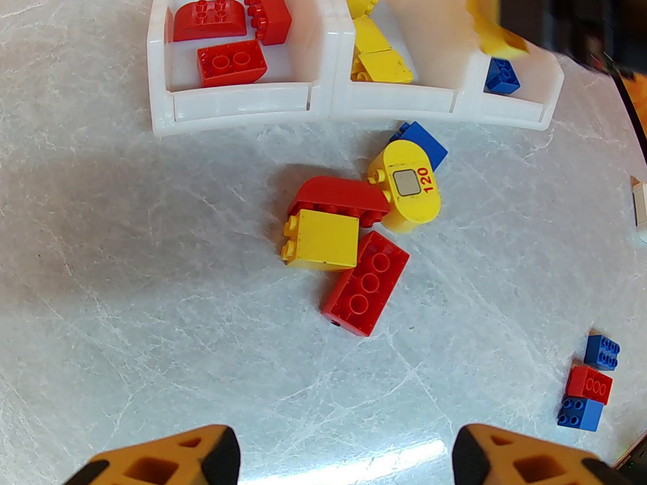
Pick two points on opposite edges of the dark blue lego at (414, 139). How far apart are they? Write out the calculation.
True size ≈ 4.3 cm
Opposite edges: (399, 129), (443, 159)
Apparent size = √((443 − 399)² + (159 − 129)²) = 53 px
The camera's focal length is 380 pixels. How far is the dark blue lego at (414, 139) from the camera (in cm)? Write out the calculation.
Distance = focal length × true size / apparent size = 380 × 4.3 / 53 = 30.8 cm
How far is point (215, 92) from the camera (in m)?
0.216
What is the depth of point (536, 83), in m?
0.322
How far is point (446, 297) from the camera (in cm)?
28.9
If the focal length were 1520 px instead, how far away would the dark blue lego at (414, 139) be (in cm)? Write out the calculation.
Distance = focal length × true size / apparent size = 1520 × 4.3 / 53 = 123.3 cm
